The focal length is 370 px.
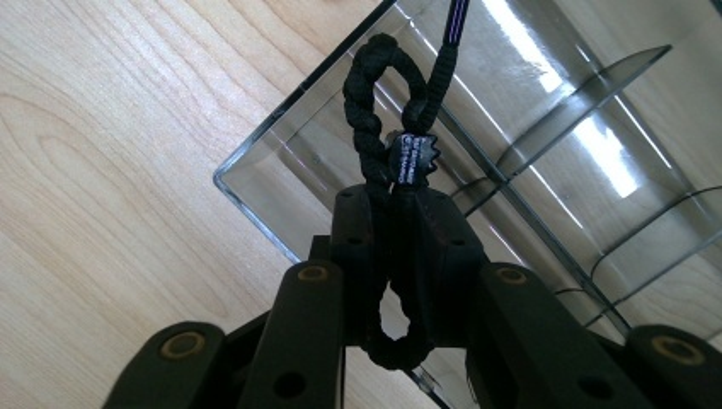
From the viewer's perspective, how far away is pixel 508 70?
0.133 meters

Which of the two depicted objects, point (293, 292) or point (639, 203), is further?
point (639, 203)

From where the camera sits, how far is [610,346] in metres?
0.060

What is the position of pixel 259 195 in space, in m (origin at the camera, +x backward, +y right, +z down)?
(-0.149, -0.040, -0.004)

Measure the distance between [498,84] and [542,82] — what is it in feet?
0.052

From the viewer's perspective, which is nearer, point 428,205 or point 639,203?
point 428,205

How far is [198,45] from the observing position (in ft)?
0.448

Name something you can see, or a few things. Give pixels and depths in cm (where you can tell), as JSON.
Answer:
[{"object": "small printed tag", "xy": [411, 157], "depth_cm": 9.4}, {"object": "clear plastic organizer", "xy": [545, 109]}, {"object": "black braided cord", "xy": [368, 128]}]

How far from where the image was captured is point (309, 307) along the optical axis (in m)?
0.062

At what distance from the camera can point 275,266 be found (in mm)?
156

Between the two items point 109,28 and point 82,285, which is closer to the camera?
point 109,28

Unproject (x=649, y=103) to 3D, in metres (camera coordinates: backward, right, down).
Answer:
(-0.133, 0.105, -0.037)

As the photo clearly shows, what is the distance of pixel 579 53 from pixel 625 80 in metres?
0.024

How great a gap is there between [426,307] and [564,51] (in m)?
0.108

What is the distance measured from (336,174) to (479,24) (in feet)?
0.244

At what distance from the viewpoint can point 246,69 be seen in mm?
138

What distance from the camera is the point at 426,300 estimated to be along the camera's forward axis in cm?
8.2

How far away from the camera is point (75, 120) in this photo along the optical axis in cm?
14.6
